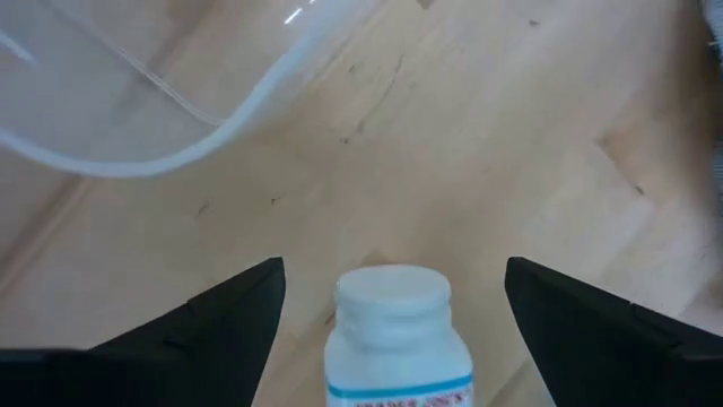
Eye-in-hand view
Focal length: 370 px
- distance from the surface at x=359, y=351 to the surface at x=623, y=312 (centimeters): 7.1
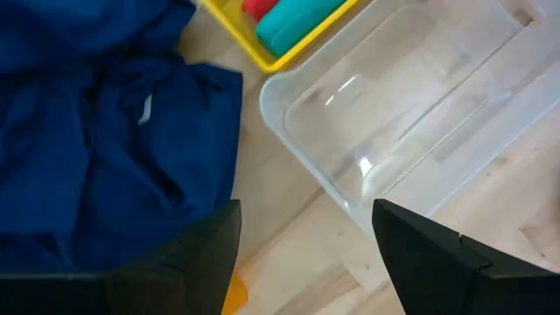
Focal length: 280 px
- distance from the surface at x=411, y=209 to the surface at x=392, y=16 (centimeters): 18.4
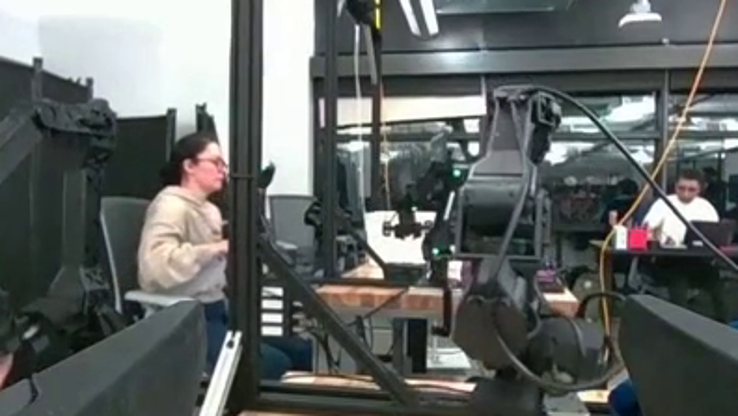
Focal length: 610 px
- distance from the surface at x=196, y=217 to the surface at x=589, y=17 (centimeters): 337.2
